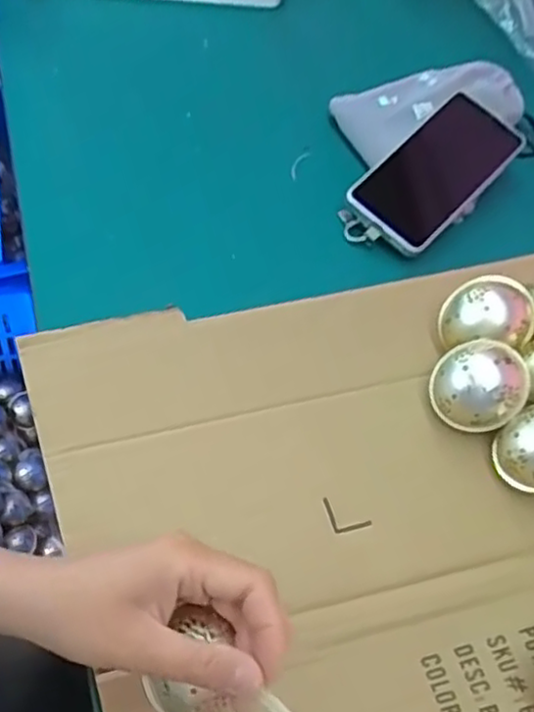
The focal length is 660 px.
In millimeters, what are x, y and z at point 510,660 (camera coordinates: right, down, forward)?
(155, 200, 434)

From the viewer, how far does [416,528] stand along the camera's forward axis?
1.538ft

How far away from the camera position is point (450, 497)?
1.600ft

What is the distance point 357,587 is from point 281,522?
0.064m

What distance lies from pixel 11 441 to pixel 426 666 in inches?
32.32

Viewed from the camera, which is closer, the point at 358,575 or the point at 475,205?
the point at 358,575

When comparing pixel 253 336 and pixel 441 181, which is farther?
pixel 441 181

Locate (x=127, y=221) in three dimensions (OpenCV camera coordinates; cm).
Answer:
(-14.6, -12.9, 69.1)

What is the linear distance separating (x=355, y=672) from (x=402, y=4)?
2.472 feet

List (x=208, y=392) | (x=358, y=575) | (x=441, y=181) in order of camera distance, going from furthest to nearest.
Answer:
(x=441, y=181) > (x=208, y=392) > (x=358, y=575)

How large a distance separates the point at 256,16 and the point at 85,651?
69.6 cm

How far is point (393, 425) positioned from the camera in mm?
509

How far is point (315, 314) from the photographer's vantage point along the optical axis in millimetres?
547

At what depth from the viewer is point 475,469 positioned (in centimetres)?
50.7

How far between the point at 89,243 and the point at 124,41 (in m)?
0.184

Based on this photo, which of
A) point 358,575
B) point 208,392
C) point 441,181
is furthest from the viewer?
point 441,181

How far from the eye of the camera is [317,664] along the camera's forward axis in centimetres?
39.5

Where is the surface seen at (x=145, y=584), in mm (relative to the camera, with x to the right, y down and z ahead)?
(-51, 98, 264)

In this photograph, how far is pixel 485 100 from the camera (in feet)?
2.349

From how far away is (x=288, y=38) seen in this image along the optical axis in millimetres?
761

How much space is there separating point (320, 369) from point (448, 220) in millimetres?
194

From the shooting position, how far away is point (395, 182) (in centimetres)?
63.0

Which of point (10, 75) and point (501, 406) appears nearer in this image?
point (501, 406)
